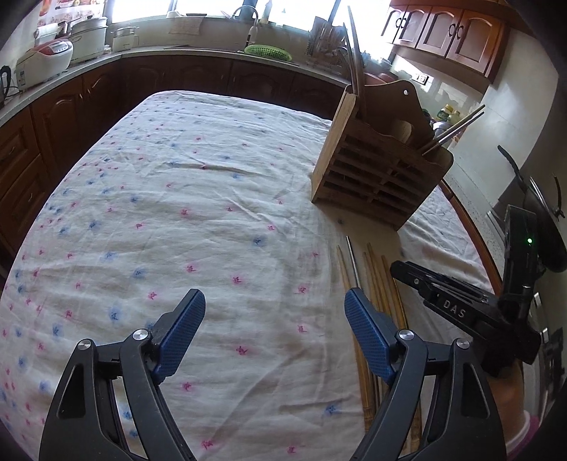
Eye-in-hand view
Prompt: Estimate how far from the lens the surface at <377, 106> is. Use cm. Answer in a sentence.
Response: In this image, the depth of the surface at <377, 106> is roughly 21.1 centimeters.

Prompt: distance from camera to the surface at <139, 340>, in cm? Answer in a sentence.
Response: The camera is separated from the surface at <139, 340> by 6.6 centimeters.

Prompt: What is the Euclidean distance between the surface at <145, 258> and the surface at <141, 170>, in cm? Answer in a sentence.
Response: The Euclidean distance from the surface at <145, 258> to the surface at <141, 170> measures 12.6 centimeters.

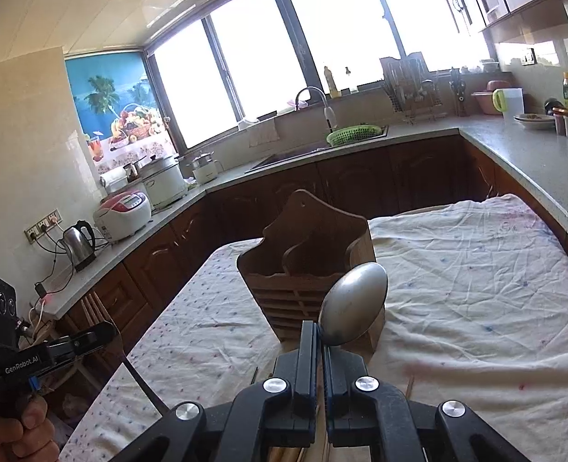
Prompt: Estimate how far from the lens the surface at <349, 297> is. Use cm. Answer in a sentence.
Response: In this image, the depth of the surface at <349, 297> is roughly 10.6 centimeters.

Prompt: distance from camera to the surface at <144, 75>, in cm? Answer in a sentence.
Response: The camera is separated from the surface at <144, 75> by 207.4 centimeters.

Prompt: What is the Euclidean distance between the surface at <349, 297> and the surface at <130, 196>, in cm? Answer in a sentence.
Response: The Euclidean distance from the surface at <349, 297> to the surface at <130, 196> measures 146.4 centimeters.

